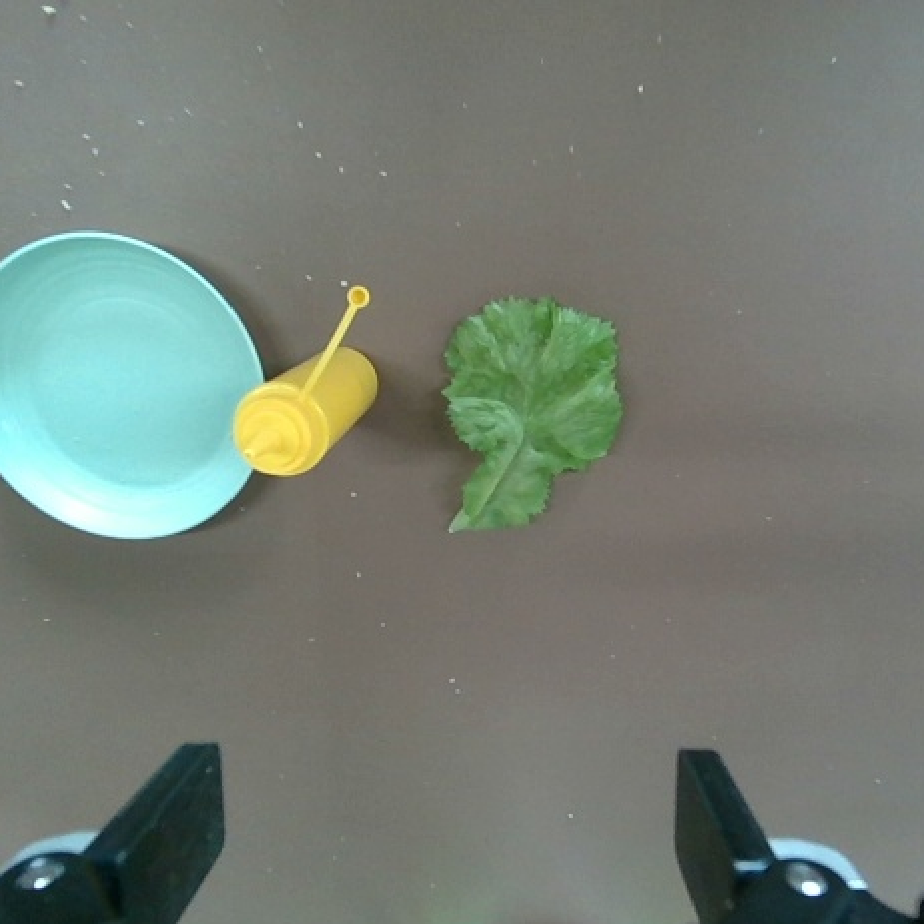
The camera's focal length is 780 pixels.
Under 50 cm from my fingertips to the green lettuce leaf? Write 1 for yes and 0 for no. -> 1
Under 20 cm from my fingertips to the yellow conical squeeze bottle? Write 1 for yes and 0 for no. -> 0
